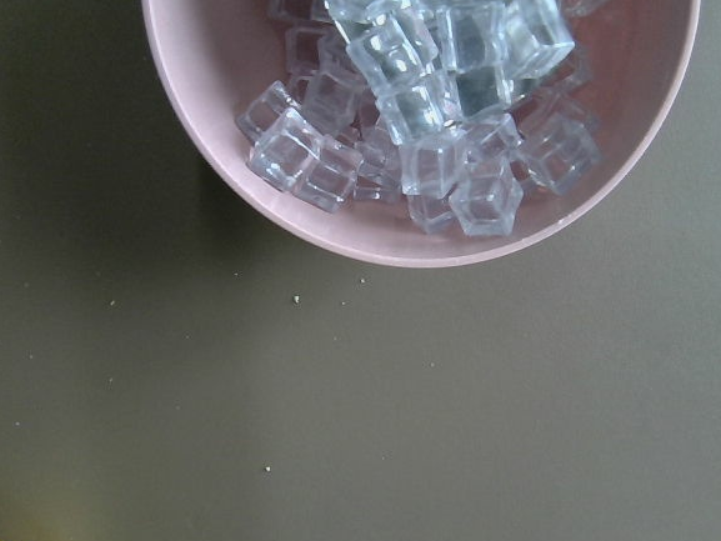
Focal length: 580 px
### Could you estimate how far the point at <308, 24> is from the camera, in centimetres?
Around 27.3 centimeters.

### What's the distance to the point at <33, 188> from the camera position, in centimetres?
30.7 centimeters.

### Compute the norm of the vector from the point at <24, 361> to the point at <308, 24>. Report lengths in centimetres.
Just about 23.4 centimeters.

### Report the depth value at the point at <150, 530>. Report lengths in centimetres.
33.4 centimeters from the camera.

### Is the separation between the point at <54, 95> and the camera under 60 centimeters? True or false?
true

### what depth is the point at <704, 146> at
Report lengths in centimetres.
31.1 centimeters.

